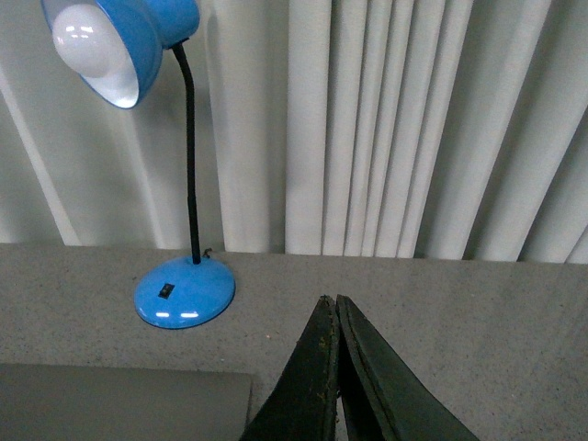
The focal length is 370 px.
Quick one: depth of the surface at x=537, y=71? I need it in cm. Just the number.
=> 46.0
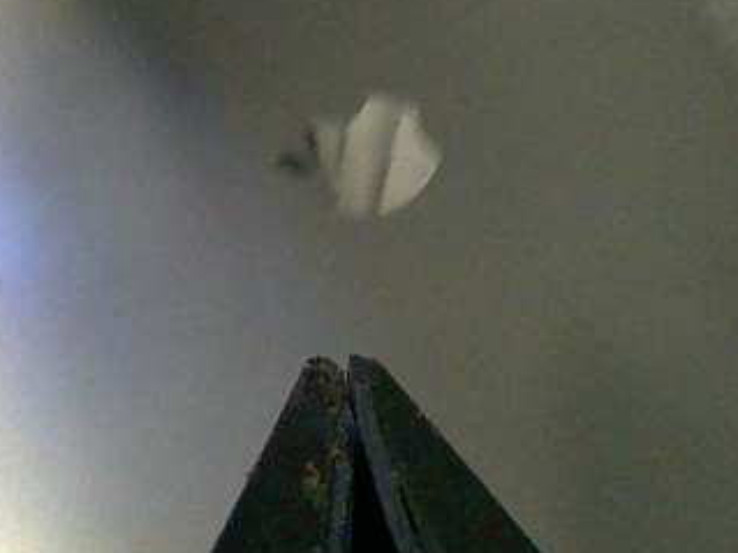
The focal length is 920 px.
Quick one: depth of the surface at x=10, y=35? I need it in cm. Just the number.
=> 23.3
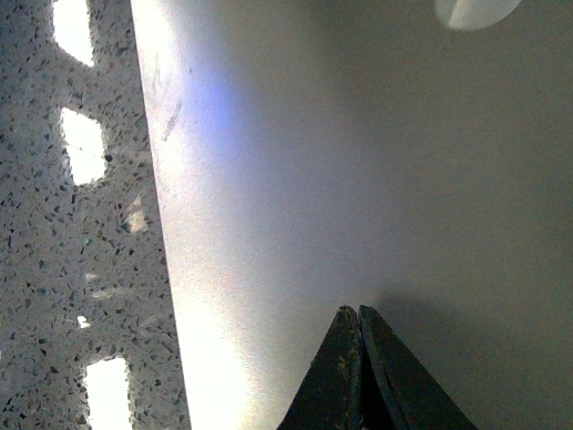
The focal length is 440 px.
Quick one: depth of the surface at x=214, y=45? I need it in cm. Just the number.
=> 14.7
